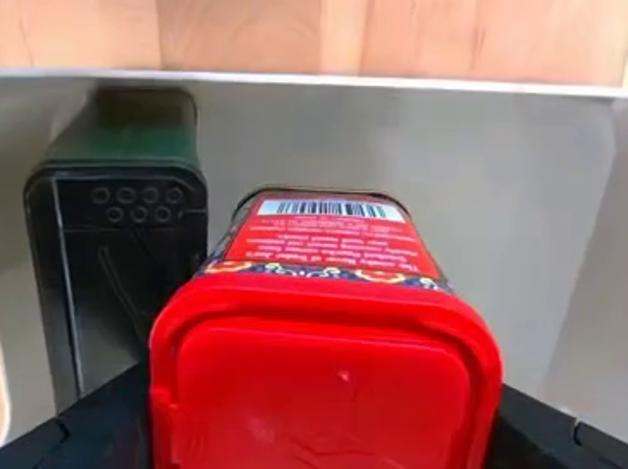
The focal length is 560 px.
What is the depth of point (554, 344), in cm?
20.2
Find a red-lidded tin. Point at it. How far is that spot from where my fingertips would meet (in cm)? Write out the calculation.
Where the fingertips would meet: pixel (294, 374), depth ~ 11.0 cm
Red-lidded tin: pixel (324, 411), depth ~ 7.4 cm
Ahead = object depth - fingertip depth = 7.4 - 11.0 = -3.6 cm
Right of the fingertips ~ 0.1 cm
Down from the fingertips ~ -0.1 cm
Distance = sqrt(ahead**2 + right**2 + down**2) = sqrt((-3.6)**2 + 0.1**2 + (-0.1)**2) = 3.6 cm
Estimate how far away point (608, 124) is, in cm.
16.8
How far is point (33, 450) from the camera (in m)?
0.065
